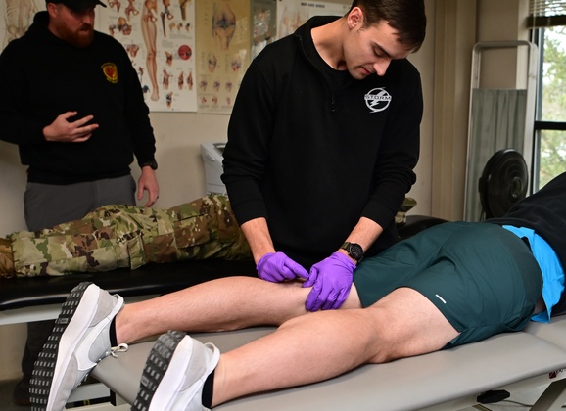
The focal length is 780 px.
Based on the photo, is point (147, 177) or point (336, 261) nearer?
point (336, 261)

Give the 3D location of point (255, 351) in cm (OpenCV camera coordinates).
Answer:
(-5, 26, 140)

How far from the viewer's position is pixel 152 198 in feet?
10.3

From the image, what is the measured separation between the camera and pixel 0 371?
336 cm

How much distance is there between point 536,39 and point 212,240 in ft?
8.83

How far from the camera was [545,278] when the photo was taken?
188cm

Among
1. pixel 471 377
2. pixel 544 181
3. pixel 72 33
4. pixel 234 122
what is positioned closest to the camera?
pixel 471 377

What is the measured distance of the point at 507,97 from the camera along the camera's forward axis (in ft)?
14.3

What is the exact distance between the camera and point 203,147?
3.59 meters

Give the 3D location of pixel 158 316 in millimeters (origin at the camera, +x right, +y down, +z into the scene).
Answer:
(-266, 238, 1691)

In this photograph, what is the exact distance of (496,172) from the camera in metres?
3.33

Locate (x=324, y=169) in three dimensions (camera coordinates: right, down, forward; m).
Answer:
(0.10, -0.09, 1.89)

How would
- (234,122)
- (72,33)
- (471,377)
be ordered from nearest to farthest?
(471,377)
(234,122)
(72,33)

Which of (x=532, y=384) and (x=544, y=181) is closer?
(x=532, y=384)

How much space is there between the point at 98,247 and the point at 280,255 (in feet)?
2.78

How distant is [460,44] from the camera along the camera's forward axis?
4523 mm

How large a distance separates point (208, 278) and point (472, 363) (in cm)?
101

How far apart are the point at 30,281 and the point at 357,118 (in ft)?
3.42

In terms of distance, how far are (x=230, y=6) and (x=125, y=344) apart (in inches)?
96.9

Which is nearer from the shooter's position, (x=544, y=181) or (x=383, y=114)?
(x=383, y=114)

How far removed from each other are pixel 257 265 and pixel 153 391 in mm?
611

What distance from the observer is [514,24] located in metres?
4.36

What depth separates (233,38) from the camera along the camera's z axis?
3.78m
